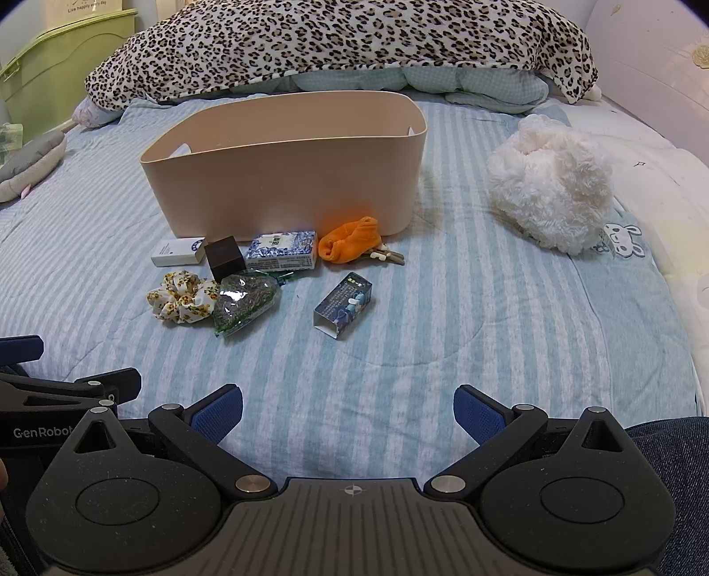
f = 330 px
1. Give the depth of the leopard-print blanket at (333, 44) relative to the camera. Measure in centimetres.
60.2cm
2. How far away from the viewer does pixel (583, 336) sit (centimetres)?
25.7cm
3. Give the pixel coordinates of a dark cube box.
(226, 258)
4. From the camera, how far is pixel (577, 231) (centimetres)?
29.8cm
5. Give the pixel coordinates of the floral scrunchie.
(181, 297)
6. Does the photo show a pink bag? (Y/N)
N
